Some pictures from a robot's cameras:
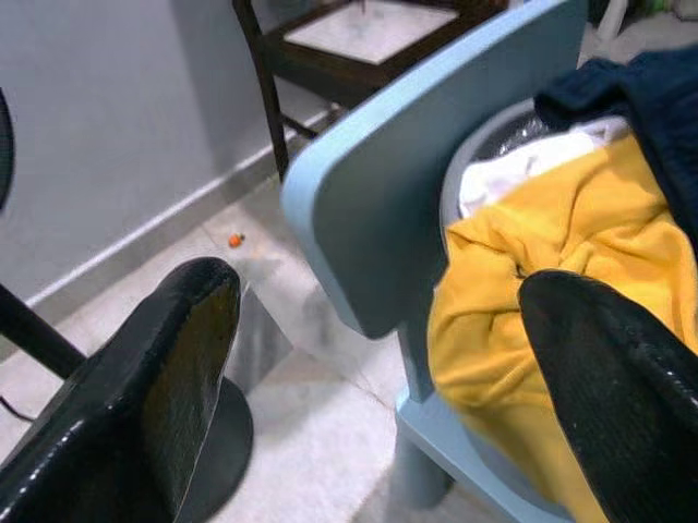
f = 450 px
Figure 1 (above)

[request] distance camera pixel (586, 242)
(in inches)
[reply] 9.2 inches
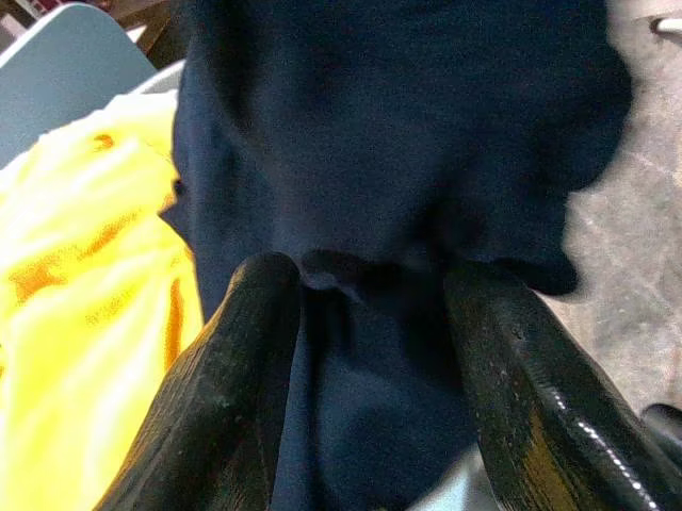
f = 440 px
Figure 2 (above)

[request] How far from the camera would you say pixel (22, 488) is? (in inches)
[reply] 5.3 inches
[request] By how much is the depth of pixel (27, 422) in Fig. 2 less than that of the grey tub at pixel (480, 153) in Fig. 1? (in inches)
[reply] 7.1 inches
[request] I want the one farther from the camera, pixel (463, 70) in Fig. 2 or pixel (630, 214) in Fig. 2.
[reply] pixel (630, 214) in Fig. 2
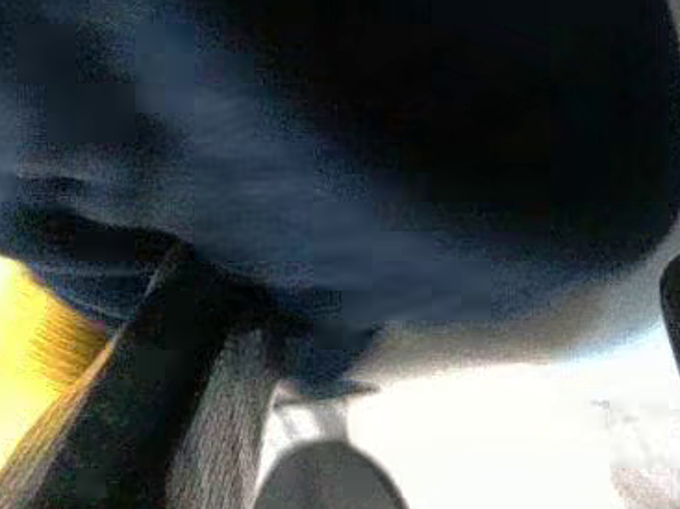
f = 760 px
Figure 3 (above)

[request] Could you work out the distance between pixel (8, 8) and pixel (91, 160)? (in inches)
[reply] 0.6 inches
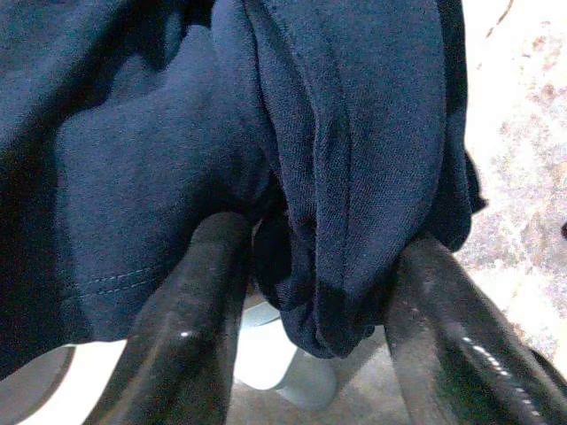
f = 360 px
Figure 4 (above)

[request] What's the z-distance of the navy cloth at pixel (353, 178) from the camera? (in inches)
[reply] 3.0 inches
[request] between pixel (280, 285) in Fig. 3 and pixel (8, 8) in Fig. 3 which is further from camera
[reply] pixel (280, 285) in Fig. 3
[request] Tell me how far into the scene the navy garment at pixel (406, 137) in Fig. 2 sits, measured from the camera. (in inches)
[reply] 3.2 inches
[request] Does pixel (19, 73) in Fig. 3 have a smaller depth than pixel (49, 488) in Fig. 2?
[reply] yes
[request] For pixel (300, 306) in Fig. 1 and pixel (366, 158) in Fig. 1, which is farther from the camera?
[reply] pixel (300, 306) in Fig. 1
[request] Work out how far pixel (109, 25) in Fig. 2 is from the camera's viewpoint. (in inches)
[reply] 15.2 inches
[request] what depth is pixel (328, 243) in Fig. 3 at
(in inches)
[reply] 3.0 inches
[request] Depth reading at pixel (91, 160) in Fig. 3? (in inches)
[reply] 2.8 inches
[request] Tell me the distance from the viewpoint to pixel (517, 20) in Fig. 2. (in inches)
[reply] 2.8 inches
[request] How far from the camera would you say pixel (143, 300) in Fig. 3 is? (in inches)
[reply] 3.0 inches
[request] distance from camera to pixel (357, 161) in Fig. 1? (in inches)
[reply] 11.2 inches
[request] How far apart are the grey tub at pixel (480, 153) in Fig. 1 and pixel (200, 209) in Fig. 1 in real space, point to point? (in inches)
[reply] 39.7 inches
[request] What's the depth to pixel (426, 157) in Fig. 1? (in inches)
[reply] 13.2 inches
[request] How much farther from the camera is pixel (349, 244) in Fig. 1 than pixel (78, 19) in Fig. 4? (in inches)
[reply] 8.5 inches
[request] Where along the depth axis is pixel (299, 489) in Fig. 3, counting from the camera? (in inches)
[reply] 35.6 inches
